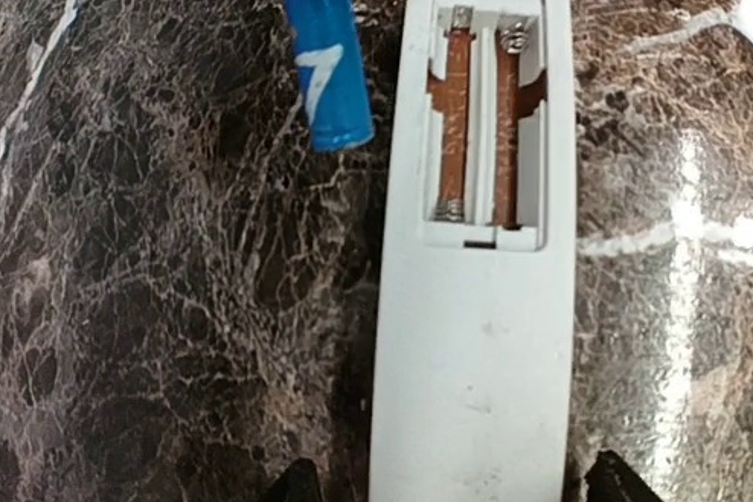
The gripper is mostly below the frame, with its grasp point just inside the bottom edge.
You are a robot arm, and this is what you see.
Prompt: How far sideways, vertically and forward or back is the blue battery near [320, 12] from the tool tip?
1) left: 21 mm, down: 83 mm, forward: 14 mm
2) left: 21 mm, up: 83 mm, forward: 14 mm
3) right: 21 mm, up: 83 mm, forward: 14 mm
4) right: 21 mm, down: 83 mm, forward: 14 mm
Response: 2

